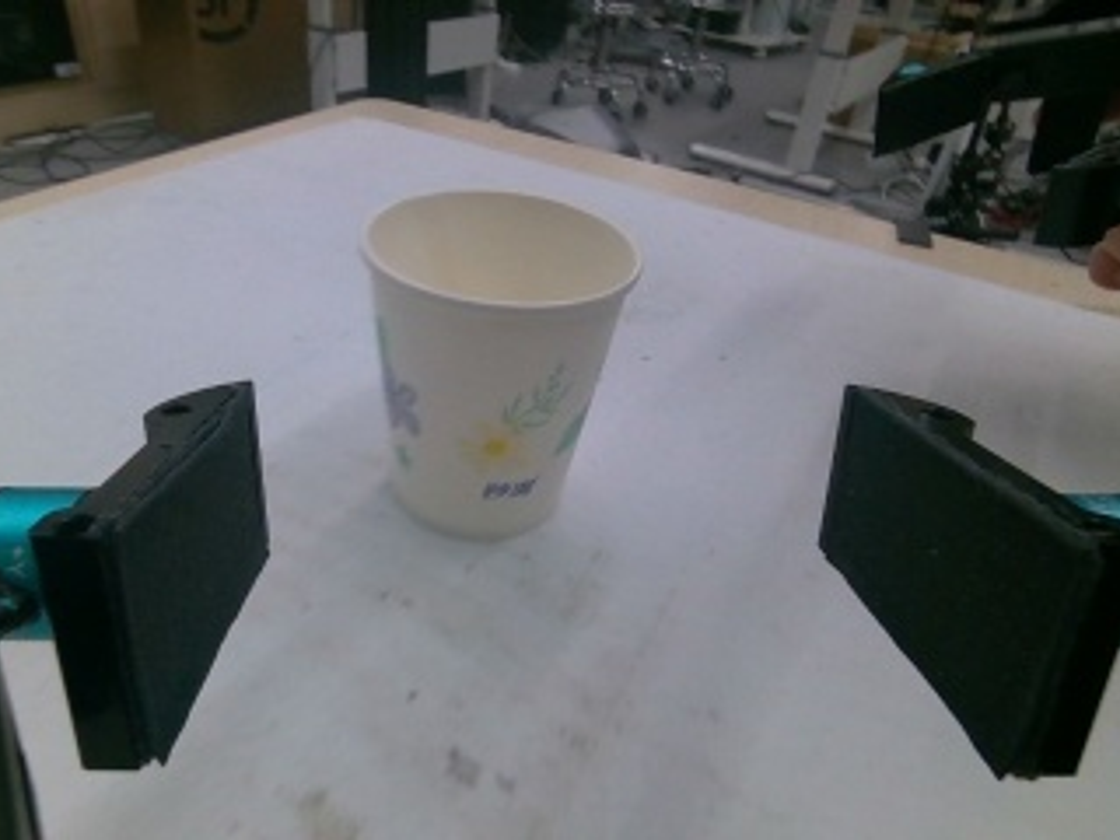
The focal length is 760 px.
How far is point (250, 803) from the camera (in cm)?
15.5
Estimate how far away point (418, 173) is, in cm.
46.7
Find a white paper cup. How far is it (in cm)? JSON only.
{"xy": [505, 271], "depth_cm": 22.6}
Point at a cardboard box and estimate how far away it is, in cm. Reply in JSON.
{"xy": [225, 68], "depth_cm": 232.7}
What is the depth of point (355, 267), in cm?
35.5
